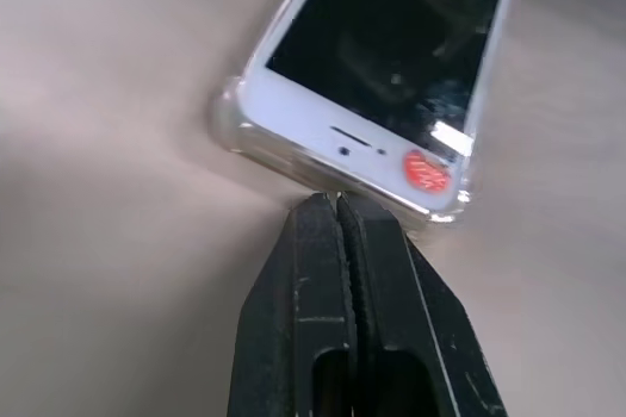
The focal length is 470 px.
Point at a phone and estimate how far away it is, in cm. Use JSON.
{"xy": [359, 88], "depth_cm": 11.6}
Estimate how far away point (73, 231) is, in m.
0.09
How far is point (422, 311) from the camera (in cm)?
6.2
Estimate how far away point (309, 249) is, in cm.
7.5
